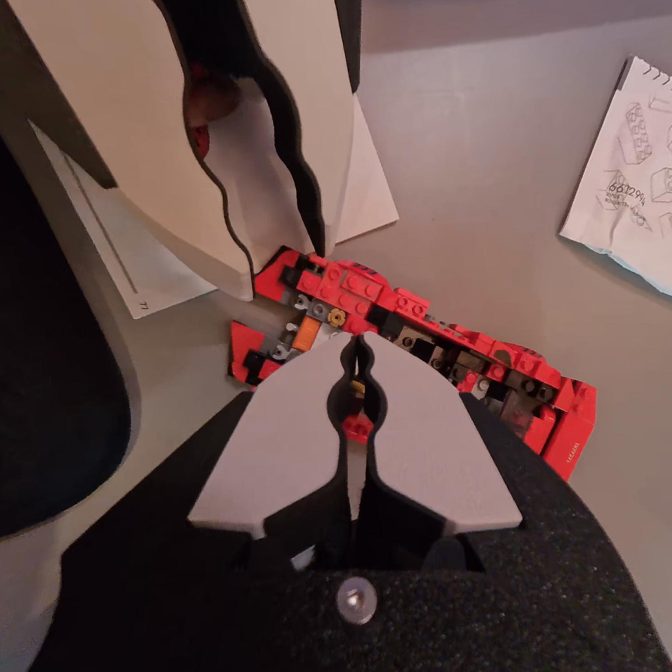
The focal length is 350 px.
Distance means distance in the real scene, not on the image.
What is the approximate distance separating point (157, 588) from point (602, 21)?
0.28 m

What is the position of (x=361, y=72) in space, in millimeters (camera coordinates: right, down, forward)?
(13, -115, 163)

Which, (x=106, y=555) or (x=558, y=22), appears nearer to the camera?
(x=106, y=555)

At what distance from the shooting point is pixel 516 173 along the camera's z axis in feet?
0.57

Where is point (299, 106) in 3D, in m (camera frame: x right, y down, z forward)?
(-0.010, -0.067, 0.109)

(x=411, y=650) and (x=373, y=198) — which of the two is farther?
(x=373, y=198)

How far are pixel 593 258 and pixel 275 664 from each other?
0.22 meters

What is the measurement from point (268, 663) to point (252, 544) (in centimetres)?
2.0

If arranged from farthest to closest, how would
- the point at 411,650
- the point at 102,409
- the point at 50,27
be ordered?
the point at 102,409
the point at 50,27
the point at 411,650

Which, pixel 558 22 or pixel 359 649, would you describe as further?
pixel 558 22

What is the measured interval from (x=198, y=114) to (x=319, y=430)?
12.8 centimetres

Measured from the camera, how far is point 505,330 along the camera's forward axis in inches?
7.07

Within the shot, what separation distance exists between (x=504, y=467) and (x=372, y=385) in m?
0.04

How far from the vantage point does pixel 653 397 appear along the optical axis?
19.3 cm

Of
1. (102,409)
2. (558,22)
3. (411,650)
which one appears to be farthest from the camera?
(558,22)

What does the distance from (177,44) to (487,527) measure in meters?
0.12

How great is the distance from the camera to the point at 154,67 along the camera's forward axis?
8.8cm

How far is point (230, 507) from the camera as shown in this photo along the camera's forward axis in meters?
0.07

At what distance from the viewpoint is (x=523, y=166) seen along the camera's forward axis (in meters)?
0.17

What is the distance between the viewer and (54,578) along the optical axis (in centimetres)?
16.4

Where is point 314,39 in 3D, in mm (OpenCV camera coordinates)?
(-5, -81, 103)

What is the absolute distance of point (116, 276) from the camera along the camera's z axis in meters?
0.16

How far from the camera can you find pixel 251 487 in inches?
2.73
